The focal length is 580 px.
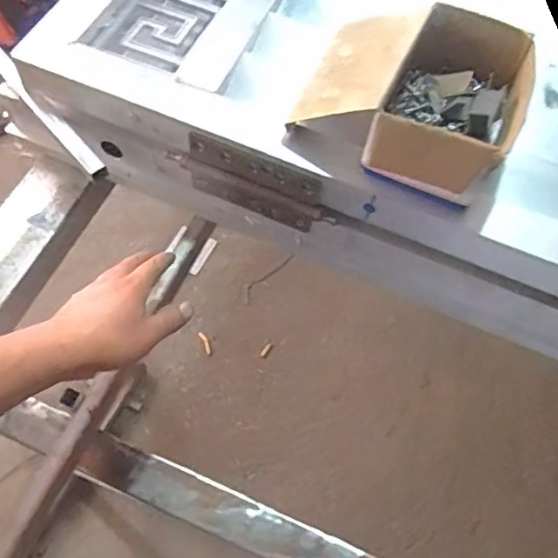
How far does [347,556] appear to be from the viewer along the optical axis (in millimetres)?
624

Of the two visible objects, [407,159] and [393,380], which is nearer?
[407,159]

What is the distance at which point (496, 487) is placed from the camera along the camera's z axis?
4.637 feet

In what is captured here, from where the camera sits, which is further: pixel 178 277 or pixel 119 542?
pixel 119 542

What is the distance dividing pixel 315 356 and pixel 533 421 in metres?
0.551

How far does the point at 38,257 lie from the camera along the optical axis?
27.47 inches

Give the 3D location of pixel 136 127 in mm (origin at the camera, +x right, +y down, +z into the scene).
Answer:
(-159, -169, 643)

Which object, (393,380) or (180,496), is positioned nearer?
(180,496)

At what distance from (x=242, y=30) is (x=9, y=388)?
472 millimetres

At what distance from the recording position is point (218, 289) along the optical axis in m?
1.578

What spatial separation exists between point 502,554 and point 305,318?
2.423ft

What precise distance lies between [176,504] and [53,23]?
549 millimetres

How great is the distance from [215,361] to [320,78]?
1.019 m

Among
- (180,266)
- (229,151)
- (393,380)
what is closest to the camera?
(229,151)

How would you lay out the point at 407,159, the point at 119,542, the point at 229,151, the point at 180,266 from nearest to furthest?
the point at 407,159
the point at 229,151
the point at 180,266
the point at 119,542

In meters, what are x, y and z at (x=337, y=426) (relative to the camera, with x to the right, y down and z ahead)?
(0.144, 0.361, 1.417)

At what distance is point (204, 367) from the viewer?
1.485 m

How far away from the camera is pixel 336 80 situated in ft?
1.886

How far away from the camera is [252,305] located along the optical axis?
5.162ft

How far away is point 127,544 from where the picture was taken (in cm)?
129.9

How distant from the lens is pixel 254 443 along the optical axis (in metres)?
1.390

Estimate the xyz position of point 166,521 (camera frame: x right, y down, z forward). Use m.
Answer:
(-0.255, 0.551, 1.311)

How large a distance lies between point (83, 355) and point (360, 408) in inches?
42.15
